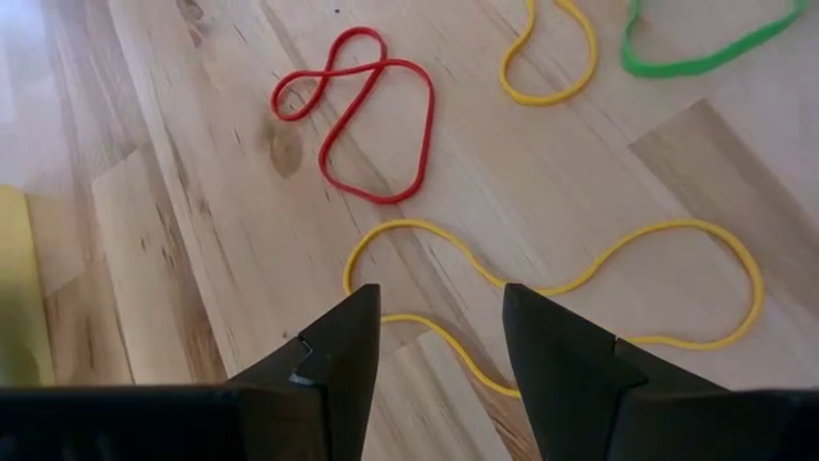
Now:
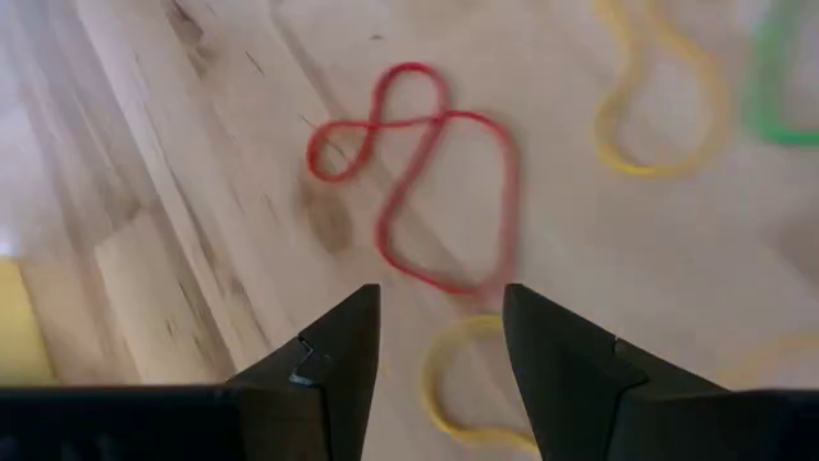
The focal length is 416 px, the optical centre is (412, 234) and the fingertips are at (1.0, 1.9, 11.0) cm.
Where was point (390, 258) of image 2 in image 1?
[329, 176]
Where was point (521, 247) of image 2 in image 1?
[436, 164]
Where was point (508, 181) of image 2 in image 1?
[429, 112]
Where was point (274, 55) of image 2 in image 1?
[256, 27]
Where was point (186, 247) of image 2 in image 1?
[166, 176]
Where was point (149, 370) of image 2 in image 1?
[121, 278]
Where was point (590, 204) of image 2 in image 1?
[494, 128]
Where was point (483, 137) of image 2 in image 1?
[411, 80]
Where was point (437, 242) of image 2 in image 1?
[368, 163]
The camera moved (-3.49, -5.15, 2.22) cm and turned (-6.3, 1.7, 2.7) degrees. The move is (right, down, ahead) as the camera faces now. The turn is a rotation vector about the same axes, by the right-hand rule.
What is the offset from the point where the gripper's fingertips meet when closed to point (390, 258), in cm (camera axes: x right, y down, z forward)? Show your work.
Match in image 1: (329, 176)
Lens distortion: small
Corrected for the turn = (329, 176) rotated by (6.3, -1.7, -2.7) degrees = (310, 132)
Parallax in y = 132 - 258 = -126 px
Pixels from centre = 132 - 234 = -102 px
Depth = (focal length × move down - pixels from centre × move ahead) / parallax = (416 × (-5.15) - (-102) × 2.22) / (-126) = (-2142.4 - (-226.44)) / (-126) = -1915.96 / (-126) = 15.2 cm
Right of the camera = (x - centre x) × depth / focal length = (390 - 412) × 15.2 / 416 = -0.8 cm
Down from the camera = (y - centre y) × depth / focal length = (258 - 234) × 15.2 / 416 = 0.9 cm
From the fingertips = (right, down, depth) - fingertips = (-0.8, 0.9, 15.2) - (1.0, 1.9, 11.0) = (-1.8, -1.0, 4.2) cm
Would the fingertips close on that exact spot? no
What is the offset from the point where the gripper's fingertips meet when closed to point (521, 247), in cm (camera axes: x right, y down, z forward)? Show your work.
Match in image 1: (436, 164)
Lens distortion: small
Corrected for the turn = (436, 164) rotated by (6.3, -1.7, -2.7) degrees = (420, 115)
Parallax in y = 115 - 247 = -132 px
Pixels from centre = 115 - 234 = -119 px
Depth = (focal length × move down - pixels from centre × move ahead) / parallax = (416 × (-5.15) - (-119) × 2.22) / (-132) = (-2142.4 - (-264.18)) / (-132) = -1878.22 / (-132) = 14.2 cm
Right of the camera = (x - centre x) × depth / focal length = (521 - 412) × 14.2 / 416 = 3.7 cm
Down from the camera = (y - centre y) × depth / focal length = (247 - 234) × 14.2 / 416 = 0.4 cm
From the fingertips = (right, down, depth) - fingertips = (3.7, 0.4, 14.2) - (1.0, 1.9, 11.0) = (2.7, -1.5, 3.2) cm
Would the fingertips close on that exact spot? no
